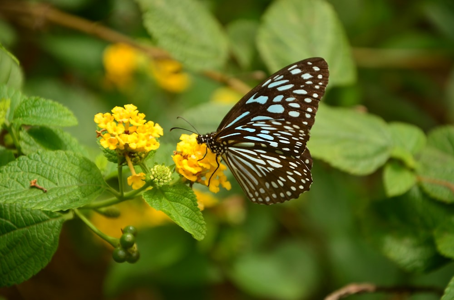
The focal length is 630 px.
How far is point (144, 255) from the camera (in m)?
0.332
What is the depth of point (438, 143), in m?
0.289
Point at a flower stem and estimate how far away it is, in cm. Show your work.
Position in the image: (96, 230)
Opposite edges: (74, 210), (117, 245)
Apparent size = √((117 − 74)² + (245 − 210)²) = 55 px
True size ≈ 1.8 cm
Depth = focal length × true size ÷ apparent size = 630 × 1.8 ÷ 55 = 20.6 cm
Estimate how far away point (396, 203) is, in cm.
28.3
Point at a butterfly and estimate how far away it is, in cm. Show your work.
Position in the image: (273, 133)
Opposite edges: (245, 194), (308, 58)
Apparent size = √((308 − 245)² + (194 − 58)²) = 150 px
True size ≈ 5.6 cm
Depth = focal length × true size ÷ apparent size = 630 × 5.6 ÷ 150 = 23.5 cm
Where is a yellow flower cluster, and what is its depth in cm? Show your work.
Position in the image: (128, 130)
Opposite edges: (94, 120), (159, 143)
Apparent size = √((159 − 94)² + (143 − 120)²) = 69 px
True size ≈ 2.2 cm
Depth = focal length × true size ÷ apparent size = 630 × 2.2 ÷ 69 = 20.1 cm
